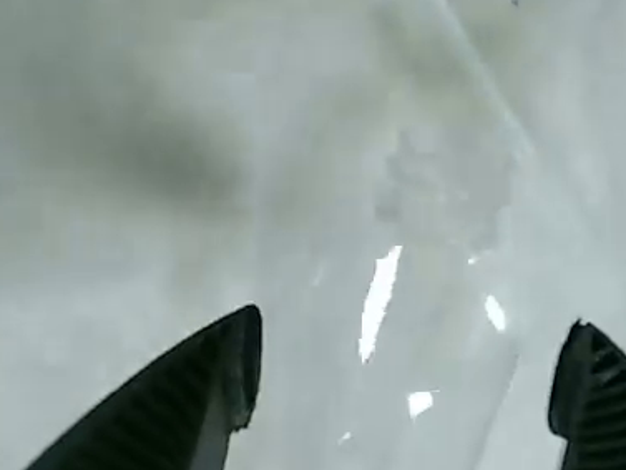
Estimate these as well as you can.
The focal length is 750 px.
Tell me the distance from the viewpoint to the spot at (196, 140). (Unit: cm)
Roughly 13.7 cm from the viewpoint.
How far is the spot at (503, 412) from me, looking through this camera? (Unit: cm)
19.6 cm from the camera.
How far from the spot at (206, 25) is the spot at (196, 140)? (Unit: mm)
Around 20 mm.
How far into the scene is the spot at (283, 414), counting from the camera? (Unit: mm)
The camera is 176 mm from the spot at (283, 414).
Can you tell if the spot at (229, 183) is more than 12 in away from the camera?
No.
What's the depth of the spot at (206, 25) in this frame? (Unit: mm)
That's 128 mm.
